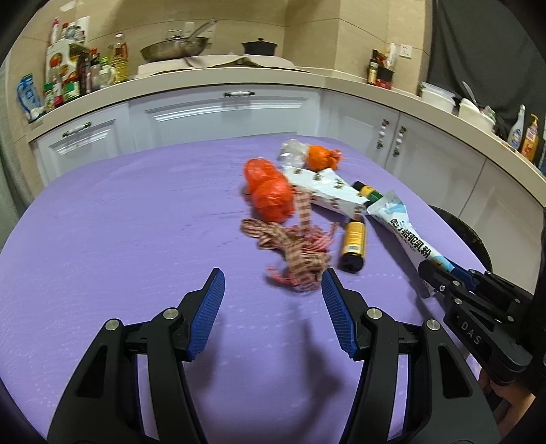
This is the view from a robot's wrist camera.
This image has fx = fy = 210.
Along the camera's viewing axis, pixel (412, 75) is 81 centimetres out.
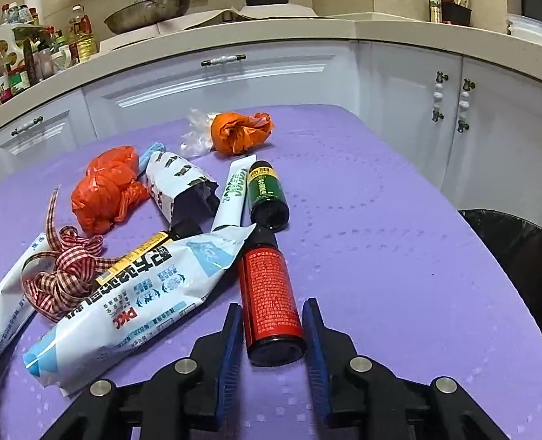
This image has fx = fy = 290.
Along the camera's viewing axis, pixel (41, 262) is 14 centimetres out.
